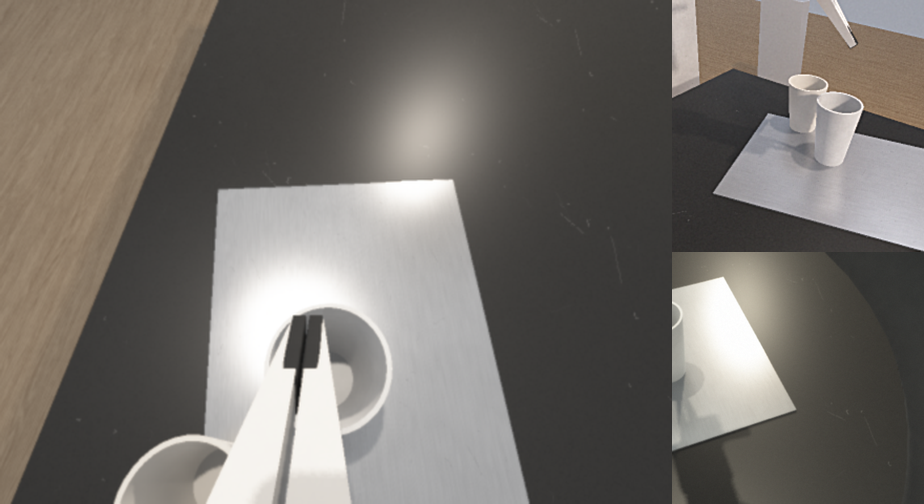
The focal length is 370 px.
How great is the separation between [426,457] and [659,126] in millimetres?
488

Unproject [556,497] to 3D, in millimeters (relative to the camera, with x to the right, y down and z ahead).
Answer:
(178, 198, 298)

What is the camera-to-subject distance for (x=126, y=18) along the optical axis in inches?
64.81

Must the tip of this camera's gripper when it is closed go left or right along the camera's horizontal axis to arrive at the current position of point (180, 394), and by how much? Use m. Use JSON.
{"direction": "left", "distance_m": 0.123}

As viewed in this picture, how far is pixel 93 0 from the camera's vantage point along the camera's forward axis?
66.33 inches

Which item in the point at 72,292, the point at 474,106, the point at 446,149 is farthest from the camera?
the point at 72,292

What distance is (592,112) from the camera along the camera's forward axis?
1.524ft

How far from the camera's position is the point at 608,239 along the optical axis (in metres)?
0.394

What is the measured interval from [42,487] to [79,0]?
214.5cm

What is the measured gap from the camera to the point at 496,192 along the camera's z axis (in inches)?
16.20

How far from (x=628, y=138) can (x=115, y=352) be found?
2.001 feet

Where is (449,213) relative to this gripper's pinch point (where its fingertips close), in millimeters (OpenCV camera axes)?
(132, -70, 260)

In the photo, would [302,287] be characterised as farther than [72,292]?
No

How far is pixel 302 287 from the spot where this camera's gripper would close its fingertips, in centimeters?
22.2

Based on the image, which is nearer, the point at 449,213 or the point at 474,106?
the point at 449,213

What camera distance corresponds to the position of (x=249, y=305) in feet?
1.140

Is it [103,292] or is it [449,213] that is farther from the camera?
[449,213]

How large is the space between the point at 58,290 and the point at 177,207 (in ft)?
3.453

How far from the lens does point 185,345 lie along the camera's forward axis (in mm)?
333

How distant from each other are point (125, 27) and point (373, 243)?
1861 mm

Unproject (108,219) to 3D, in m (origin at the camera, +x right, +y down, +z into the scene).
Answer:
(-0.776, -0.110, 1.256)

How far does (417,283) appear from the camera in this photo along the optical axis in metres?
0.363

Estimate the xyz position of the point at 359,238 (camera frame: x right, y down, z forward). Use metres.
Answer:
(0.025, -0.014, 0.380)

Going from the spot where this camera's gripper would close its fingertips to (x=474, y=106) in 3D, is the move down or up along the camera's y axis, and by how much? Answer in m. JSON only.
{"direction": "up", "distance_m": 0.210}

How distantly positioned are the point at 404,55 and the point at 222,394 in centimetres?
46.2

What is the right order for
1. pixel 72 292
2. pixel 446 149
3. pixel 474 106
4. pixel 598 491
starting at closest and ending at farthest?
pixel 598 491 < pixel 446 149 < pixel 474 106 < pixel 72 292

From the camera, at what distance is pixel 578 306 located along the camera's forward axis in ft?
1.190
